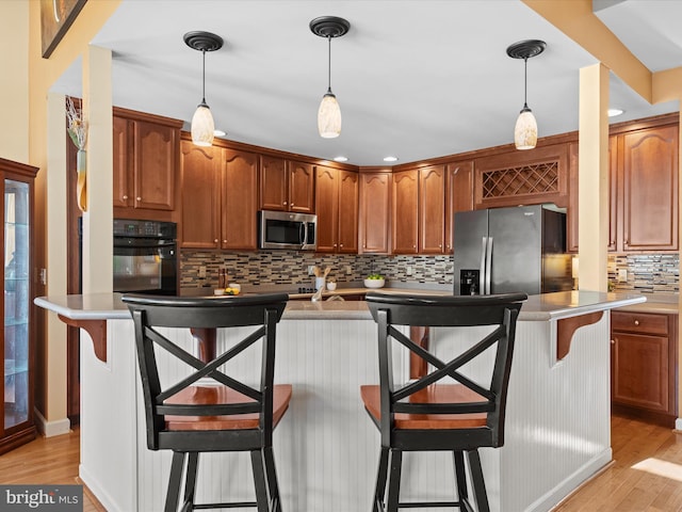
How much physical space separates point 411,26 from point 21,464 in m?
3.18

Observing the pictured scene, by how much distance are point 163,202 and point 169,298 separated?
2501 millimetres

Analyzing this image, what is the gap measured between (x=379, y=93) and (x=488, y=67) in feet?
2.37

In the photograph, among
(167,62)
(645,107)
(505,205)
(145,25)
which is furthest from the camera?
(505,205)

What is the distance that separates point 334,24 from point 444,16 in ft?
1.64

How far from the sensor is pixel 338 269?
19.0 ft

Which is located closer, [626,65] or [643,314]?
[626,65]

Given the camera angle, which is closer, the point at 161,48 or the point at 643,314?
the point at 161,48

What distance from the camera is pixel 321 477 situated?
6.26ft

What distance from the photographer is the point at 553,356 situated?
2199 millimetres

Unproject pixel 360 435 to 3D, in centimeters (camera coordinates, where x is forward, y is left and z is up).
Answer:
(190, -8, -73)

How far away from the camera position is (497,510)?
1.88m

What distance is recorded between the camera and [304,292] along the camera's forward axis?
16.5ft

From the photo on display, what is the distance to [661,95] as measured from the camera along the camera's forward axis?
3.16 metres

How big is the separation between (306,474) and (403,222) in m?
3.86

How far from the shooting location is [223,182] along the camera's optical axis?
14.2 feet

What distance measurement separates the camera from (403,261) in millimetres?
5879

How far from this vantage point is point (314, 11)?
6.74ft

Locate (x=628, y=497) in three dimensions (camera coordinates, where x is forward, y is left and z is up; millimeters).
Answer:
(2314, -1427, -1199)

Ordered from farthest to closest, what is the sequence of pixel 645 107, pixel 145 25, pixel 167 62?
1. pixel 645 107
2. pixel 167 62
3. pixel 145 25

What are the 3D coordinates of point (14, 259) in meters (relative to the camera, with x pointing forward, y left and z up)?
(3.01, 2.11, -0.02)

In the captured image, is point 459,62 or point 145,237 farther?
point 145,237

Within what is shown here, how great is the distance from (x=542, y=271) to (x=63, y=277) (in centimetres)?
359
